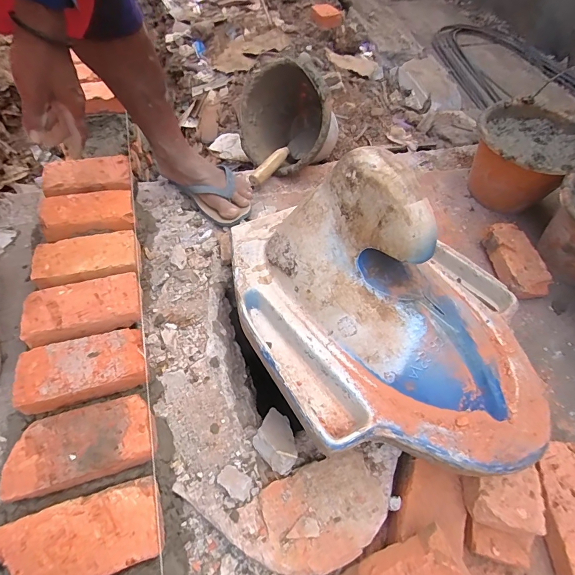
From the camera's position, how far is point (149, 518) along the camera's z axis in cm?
41.8

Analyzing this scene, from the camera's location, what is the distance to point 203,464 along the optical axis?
19.84 inches

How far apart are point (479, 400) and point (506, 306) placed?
0.207 m

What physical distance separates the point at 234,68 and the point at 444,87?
80.1cm

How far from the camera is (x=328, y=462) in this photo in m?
0.483

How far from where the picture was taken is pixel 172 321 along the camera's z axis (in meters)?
0.619

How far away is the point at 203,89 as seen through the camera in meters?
1.224

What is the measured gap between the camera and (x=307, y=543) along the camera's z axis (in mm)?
435

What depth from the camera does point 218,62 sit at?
4.232 feet

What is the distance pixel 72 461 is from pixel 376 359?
0.378m

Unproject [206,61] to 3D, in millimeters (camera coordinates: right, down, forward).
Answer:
(-305, -857, 1295)

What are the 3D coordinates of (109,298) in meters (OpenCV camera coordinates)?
(-0.273, 0.014, 0.560)

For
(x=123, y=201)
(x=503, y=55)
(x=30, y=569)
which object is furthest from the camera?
(x=503, y=55)

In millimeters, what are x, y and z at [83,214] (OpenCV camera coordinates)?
(-368, -134, 650)

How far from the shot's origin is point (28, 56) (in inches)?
15.42

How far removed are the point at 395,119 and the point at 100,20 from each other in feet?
2.821

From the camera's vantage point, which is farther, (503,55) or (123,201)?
(503,55)

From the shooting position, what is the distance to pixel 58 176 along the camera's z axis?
27.67 inches

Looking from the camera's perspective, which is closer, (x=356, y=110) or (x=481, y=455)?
(x=481, y=455)

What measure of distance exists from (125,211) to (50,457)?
406 millimetres

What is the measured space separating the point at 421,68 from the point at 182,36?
39.52 inches

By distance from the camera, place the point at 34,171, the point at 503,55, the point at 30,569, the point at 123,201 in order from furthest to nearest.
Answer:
the point at 503,55 → the point at 34,171 → the point at 123,201 → the point at 30,569

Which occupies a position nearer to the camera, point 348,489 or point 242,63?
point 348,489
